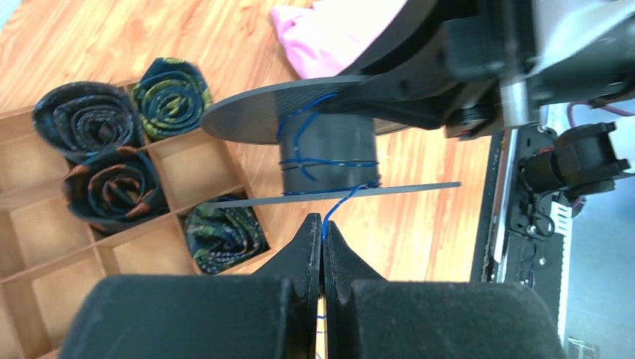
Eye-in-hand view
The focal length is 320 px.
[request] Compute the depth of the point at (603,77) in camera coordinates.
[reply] 0.126 m
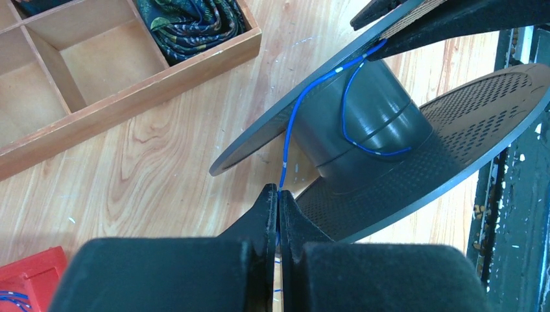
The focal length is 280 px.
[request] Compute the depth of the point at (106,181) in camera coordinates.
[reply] 0.266 m
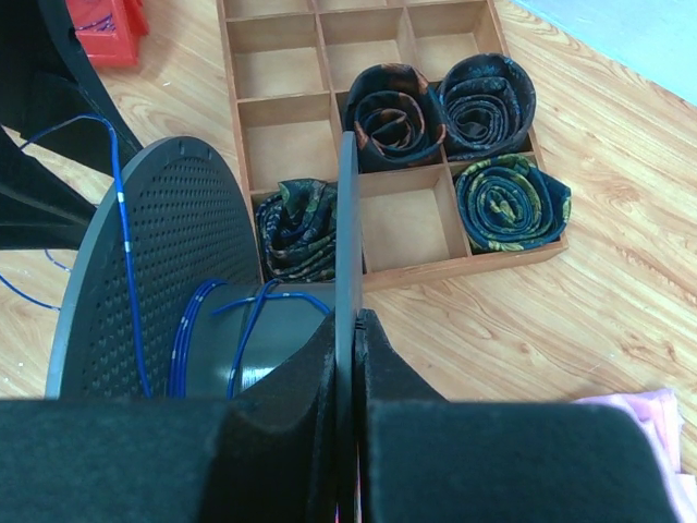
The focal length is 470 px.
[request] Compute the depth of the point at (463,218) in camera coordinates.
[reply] 0.376 m
